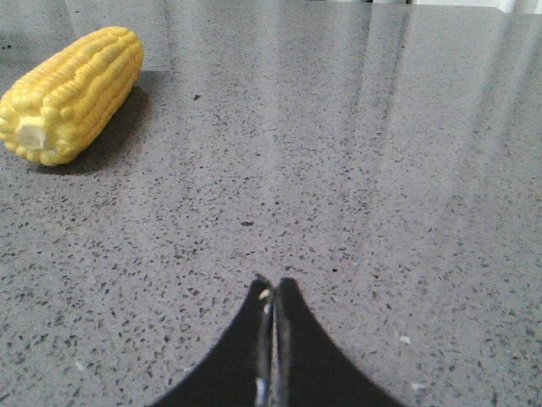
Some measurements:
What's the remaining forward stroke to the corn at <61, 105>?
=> 4.8in.
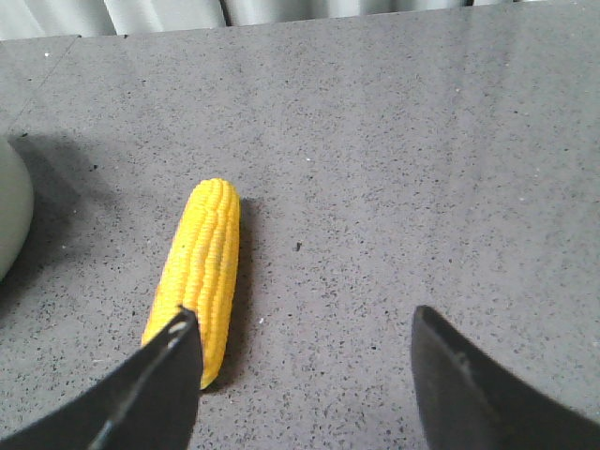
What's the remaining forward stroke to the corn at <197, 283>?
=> 6.1in.
